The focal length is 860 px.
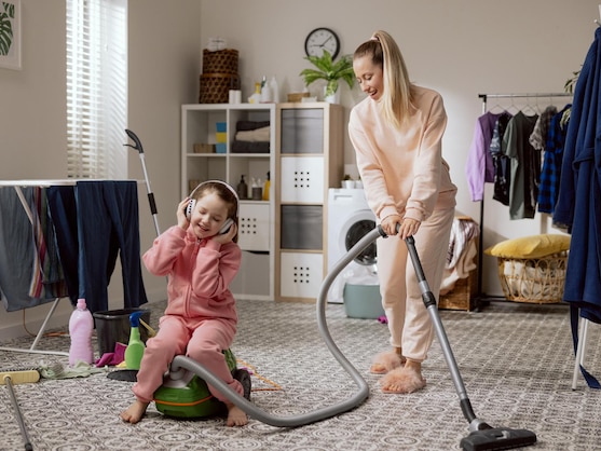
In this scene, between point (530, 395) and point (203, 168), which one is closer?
point (530, 395)

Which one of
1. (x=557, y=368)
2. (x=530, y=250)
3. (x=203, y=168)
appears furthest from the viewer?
(x=203, y=168)

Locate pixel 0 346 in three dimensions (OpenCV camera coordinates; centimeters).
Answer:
(-149, 60, 424)

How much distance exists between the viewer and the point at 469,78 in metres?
6.14

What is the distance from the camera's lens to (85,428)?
2788 millimetres

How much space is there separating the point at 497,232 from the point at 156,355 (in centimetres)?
390

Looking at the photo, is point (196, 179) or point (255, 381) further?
point (196, 179)

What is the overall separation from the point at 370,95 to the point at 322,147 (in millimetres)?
2672

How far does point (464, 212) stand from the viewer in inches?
245

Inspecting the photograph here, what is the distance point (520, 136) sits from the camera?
19.1 ft

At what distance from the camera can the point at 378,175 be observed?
3.41 meters

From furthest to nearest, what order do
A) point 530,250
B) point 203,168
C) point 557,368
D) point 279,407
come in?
point 203,168
point 530,250
point 557,368
point 279,407

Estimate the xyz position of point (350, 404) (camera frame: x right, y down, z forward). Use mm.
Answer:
(176, 633, 3034)

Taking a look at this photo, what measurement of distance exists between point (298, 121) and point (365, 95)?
59 centimetres

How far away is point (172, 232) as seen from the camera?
2.97m

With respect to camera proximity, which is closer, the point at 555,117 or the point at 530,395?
the point at 530,395

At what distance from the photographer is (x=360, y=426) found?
112 inches

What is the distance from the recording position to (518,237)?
592 cm

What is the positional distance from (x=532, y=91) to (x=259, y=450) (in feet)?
13.8

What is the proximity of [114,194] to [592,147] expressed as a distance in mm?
2177

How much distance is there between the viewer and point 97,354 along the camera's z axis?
4.07m

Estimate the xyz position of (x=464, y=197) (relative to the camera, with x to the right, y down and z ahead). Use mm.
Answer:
(1189, -199, 6215)

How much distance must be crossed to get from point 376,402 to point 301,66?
3.82 metres
